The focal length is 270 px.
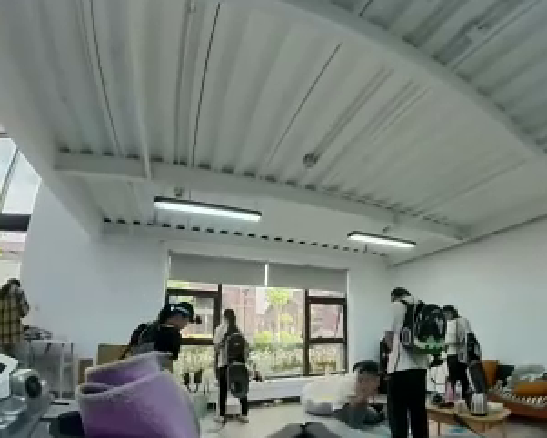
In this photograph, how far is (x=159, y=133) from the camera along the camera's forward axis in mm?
2513

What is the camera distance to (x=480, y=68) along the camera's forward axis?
156.8cm

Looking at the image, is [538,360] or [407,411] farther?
[538,360]

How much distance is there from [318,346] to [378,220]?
2684mm

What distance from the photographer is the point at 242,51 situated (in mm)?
1781

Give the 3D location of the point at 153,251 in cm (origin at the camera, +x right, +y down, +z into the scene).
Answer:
(-203.3, 49.0, 453.2)

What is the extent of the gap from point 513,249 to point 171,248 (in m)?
5.484

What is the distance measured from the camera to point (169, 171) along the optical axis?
2.914 meters

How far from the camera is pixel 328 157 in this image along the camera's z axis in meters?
2.773

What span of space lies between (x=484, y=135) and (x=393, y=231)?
242.6 cm

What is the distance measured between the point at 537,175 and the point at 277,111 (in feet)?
9.676

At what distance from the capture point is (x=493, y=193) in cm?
294.3

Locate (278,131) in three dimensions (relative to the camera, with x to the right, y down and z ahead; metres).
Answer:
(0.041, -0.775, 2.489)

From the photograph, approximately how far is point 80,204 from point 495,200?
5.519 m

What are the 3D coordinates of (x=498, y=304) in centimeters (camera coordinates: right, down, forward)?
(338.7, 111.7, 319.0)

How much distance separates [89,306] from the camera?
3886mm

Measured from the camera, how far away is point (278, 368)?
449.3 cm

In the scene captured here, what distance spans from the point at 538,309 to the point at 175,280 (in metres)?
5.669

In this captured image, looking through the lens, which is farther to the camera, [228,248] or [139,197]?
[228,248]

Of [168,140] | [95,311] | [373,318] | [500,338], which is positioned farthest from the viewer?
[373,318]

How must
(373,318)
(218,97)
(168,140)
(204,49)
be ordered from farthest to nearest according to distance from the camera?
(373,318), (168,140), (218,97), (204,49)

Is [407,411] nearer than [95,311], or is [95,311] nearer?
[407,411]

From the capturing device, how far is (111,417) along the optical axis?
5.50 inches
